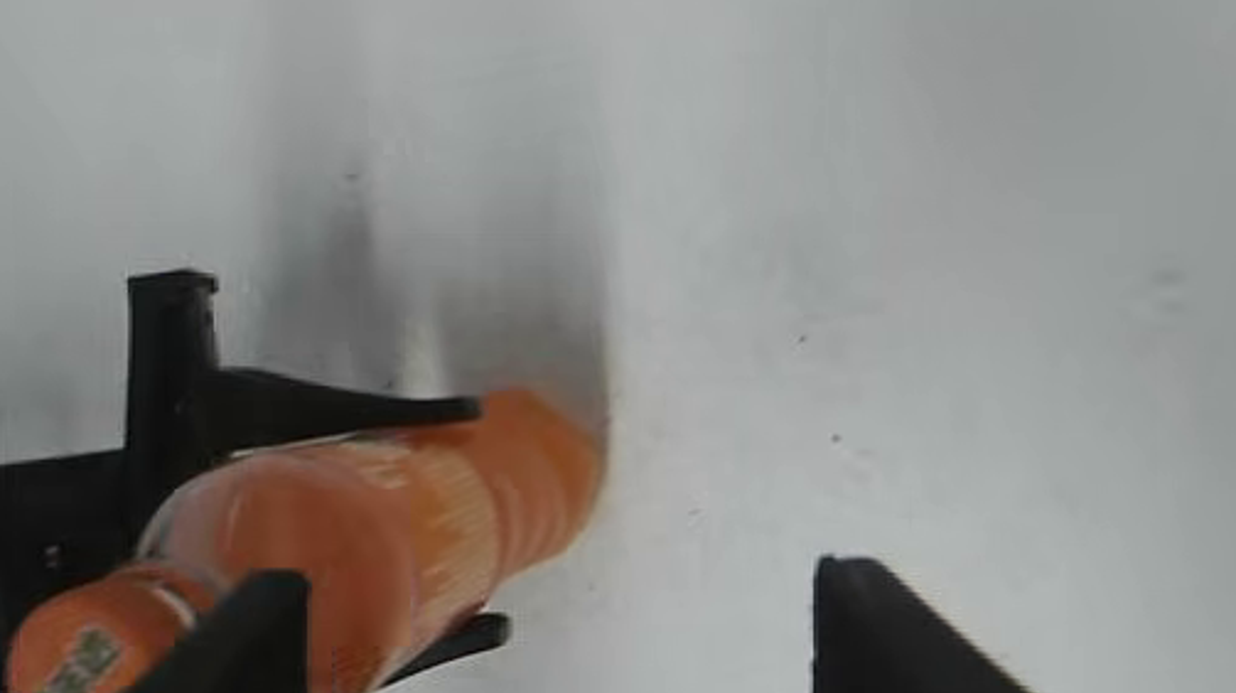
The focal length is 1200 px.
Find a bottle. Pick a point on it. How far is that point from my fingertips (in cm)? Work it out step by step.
Where the fingertips would meet: at (561, 657), depth ≈ 12.1 cm
Bottle: at (411, 522), depth ≈ 27.2 cm
Ahead = object depth - fingertip depth = 27.2 - 12.1 = 15.1 cm
Right of the fingertips ≈ -3.5 cm
Down from the fingertips ≈ 0.1 cm
Distance = √(ahead² + right² + down²) = √(15.1² + (-3.5)² + 0.1²) = 15.5 cm
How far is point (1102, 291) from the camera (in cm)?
37.4
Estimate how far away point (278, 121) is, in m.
0.459
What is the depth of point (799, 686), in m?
0.408
